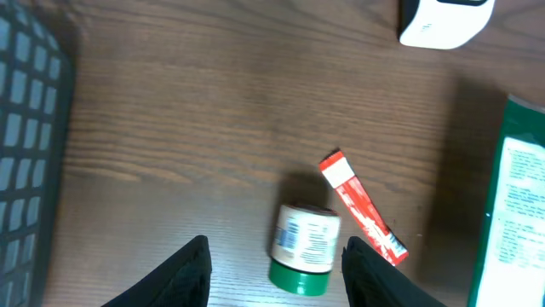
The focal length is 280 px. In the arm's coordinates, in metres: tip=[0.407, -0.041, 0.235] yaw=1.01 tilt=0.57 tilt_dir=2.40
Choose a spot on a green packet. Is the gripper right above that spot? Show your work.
Green packet: pixel (506, 207)
Going straight down, the gripper lands at: (250, 201)
Error right in the image ≈ 0.239 m
Error up in the image ≈ 0.003 m
Image right, in the arm's axes = (cos(yaw), sin(yaw)) = (cos(1.01), sin(1.01)) = (0.532, 0.847)
Image up, in the arm's axes = (-sin(yaw), cos(yaw)) = (-0.847, 0.532)
Move = error right * image right + error up * image up = 0.239 * (0.532, 0.847) + 0.003 * (-0.847, 0.532) = (0.125, 0.204) m
Goal = tip + move = (0.407, -0.041) + (0.125, 0.204) = (0.532, 0.163) m
Distance to move = sqrt(0.125^2 + 0.204^2) = 0.239 m
Lined up (within 0.02 m)? 0.239 >= 0.02, so no
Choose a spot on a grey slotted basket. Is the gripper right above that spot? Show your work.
Grey slotted basket: pixel (37, 77)
Going straight down, the gripper lands at: (250, 201)
Error right in the image ≈ -0.199 m
Error up in the image ≈ 0.115 m
Image right, in the arm's axes = (cos(yaw), sin(yaw)) = (cos(1.01), sin(1.01)) = (0.532, 0.847)
Image up, in the arm's axes = (-sin(yaw), cos(yaw)) = (-0.847, 0.532)
Move = error right * image right + error up * image up = -0.199 * (0.532, 0.847) + 0.115 * (-0.847, 0.532) = (-0.203, -0.107) m
Goal = tip + move = (0.407, -0.041) + (-0.203, -0.107) = (0.204, -0.148) m
Distance to move = sqrt((-0.203)^2 + (-0.107)^2) = 0.229 m
Lined up (within 0.02 m)? 0.229 >= 0.02, so no
